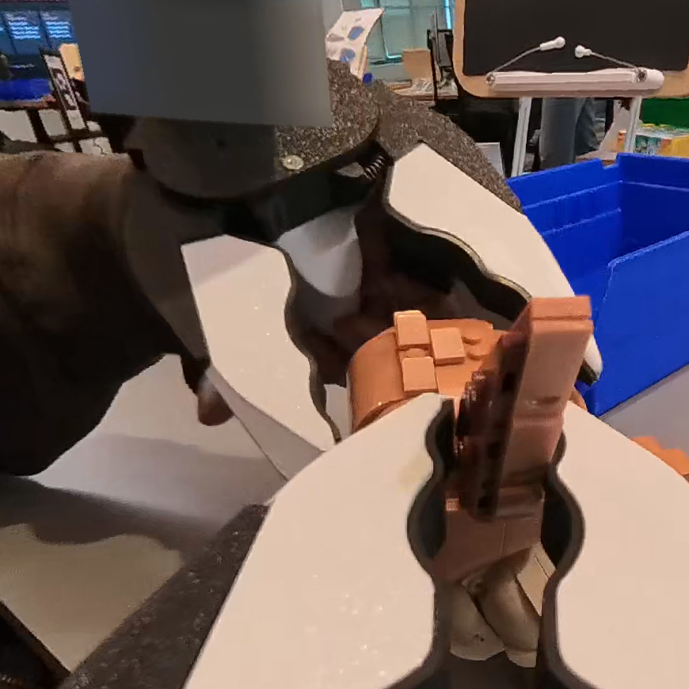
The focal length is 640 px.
From the camera, pixel (347, 211) is more distant than pixel (395, 465) by 12.5 cm.
As far as I can tell, pixel (229, 487) is 37.2 cm from the camera.
The estimated distance from pixel (347, 211) to pixel (229, 487) is 20.1 cm.
In camera coordinates, pixel (467, 29) has a depth of 81.5 cm.
